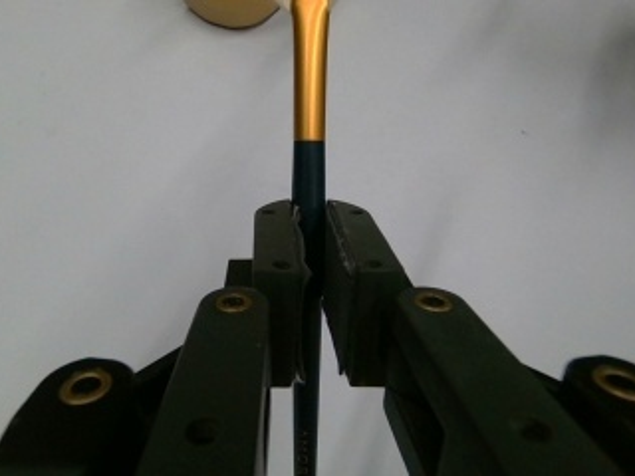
In this image, the depth of the surface at column 235, row 209 is roughly twenty-one centimetres.
In camera coordinates, the surface at column 264, row 147 has a depth of twenty-four centimetres.
In the real scene, the surface at column 235, row 209 and the surface at column 334, row 217 are separated by thirteen centimetres, point to point.
